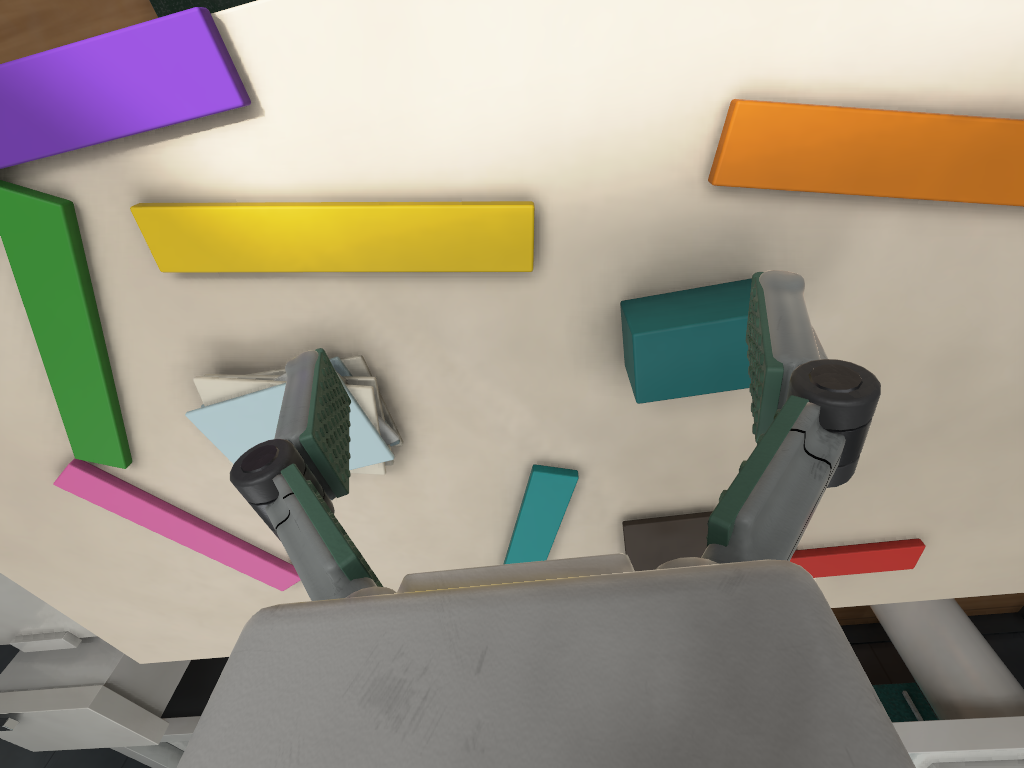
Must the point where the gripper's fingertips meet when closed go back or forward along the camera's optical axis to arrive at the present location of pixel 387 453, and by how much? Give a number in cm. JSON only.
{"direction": "forward", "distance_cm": 24.2}

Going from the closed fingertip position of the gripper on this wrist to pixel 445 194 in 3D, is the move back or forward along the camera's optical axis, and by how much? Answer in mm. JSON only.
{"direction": "forward", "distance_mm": 142}

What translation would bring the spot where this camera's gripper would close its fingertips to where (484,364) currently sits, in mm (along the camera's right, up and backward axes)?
(-29, 2, -221)

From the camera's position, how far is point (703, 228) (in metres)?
0.310

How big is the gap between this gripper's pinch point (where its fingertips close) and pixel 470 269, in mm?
176

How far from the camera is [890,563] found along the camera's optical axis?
516 millimetres

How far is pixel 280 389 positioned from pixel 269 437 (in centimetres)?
5.7

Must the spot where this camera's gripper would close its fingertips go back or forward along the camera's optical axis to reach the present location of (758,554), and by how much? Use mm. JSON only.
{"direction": "back", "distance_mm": 80}

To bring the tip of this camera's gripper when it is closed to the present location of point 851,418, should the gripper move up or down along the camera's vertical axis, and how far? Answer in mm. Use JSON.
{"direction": "down", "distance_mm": 21}

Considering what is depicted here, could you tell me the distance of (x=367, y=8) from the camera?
244mm

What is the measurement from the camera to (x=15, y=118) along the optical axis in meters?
0.268

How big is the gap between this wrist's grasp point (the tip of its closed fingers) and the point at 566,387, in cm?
23.7

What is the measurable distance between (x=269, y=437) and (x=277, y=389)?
56mm

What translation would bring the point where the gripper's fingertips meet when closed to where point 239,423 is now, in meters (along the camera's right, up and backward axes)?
(-0.230, -0.046, -0.224)

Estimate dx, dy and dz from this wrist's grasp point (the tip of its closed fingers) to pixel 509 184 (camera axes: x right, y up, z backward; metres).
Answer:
(-0.008, 0.113, -0.138)

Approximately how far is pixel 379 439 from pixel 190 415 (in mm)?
152

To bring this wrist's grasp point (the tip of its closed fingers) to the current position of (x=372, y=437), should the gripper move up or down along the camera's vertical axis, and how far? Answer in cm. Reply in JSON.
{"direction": "down", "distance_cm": 5.9}

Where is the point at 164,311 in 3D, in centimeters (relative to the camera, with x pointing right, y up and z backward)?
(-26.5, 5.5, -35.4)

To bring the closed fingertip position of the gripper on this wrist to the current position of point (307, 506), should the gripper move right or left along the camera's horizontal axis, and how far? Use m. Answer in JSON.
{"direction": "left", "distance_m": 0.050}

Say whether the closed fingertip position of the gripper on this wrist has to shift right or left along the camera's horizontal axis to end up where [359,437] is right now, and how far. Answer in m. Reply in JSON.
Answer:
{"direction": "left", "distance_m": 0.134}
